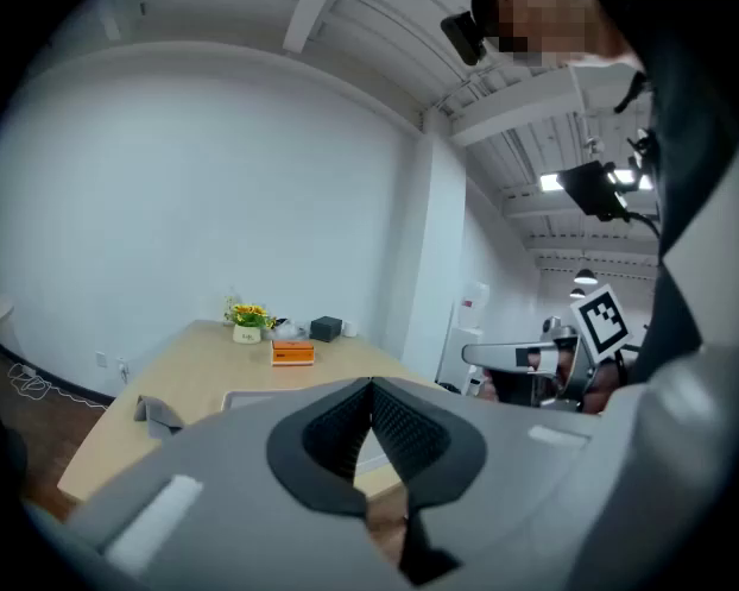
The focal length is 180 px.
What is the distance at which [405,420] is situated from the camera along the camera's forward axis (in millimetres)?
69

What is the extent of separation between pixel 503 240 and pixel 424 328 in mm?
2651

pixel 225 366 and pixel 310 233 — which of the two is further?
pixel 310 233

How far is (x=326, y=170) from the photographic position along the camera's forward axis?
1.02 metres

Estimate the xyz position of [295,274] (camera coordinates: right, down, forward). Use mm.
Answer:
(-453, -130, 1041)

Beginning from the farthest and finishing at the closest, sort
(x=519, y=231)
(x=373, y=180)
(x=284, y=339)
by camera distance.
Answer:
(x=519, y=231)
(x=373, y=180)
(x=284, y=339)

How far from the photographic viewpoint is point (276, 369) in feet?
1.87

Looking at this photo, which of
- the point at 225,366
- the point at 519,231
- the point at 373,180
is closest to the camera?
the point at 225,366

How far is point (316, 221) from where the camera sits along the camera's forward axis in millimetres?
1058

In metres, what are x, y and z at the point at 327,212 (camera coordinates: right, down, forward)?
(-0.276, -0.542, 1.084)

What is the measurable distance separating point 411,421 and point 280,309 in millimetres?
1105

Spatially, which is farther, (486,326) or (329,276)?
(486,326)

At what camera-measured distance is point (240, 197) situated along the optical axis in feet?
2.60

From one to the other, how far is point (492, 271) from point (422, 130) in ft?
7.39

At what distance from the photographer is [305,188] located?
980mm

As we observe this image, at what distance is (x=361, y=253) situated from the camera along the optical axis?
1.27 meters

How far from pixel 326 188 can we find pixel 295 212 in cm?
26.8

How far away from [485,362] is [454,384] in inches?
73.43

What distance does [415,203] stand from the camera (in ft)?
4.49

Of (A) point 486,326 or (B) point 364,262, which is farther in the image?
(A) point 486,326

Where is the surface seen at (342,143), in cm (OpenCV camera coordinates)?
(-19.4, -108.8, 103.8)

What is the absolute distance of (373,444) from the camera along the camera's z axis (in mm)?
322

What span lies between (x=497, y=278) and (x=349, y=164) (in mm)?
2856
